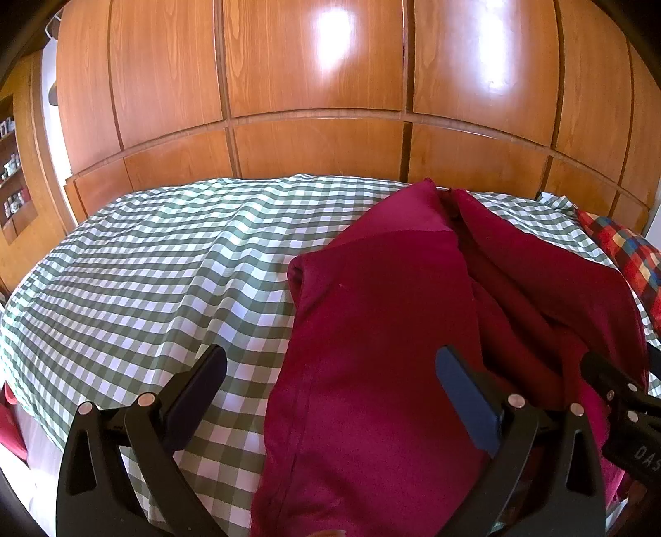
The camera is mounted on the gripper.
I need to know which of pixel (155, 101) and pixel (392, 449) is farther from the camera.
pixel (155, 101)
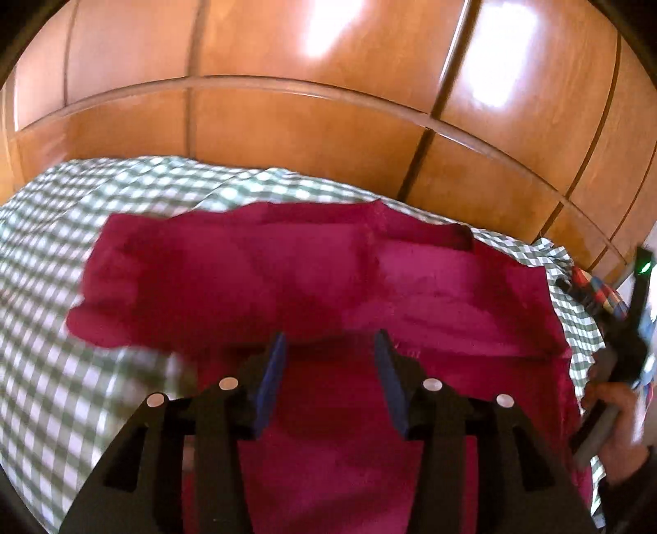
I need to know which of pixel (309, 172) and pixel (398, 323) is farther from the camera.
pixel (309, 172)
